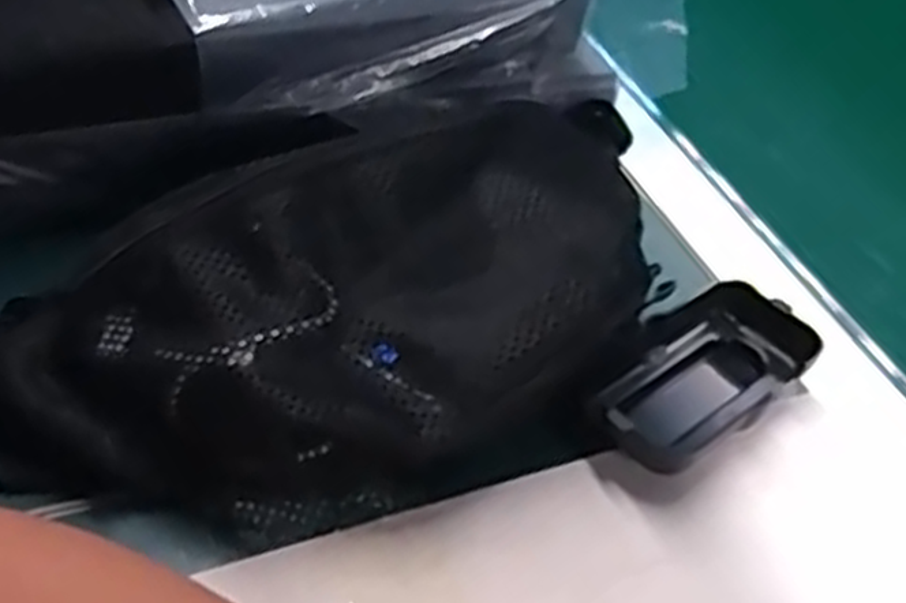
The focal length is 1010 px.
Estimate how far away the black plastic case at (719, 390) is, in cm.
40.7
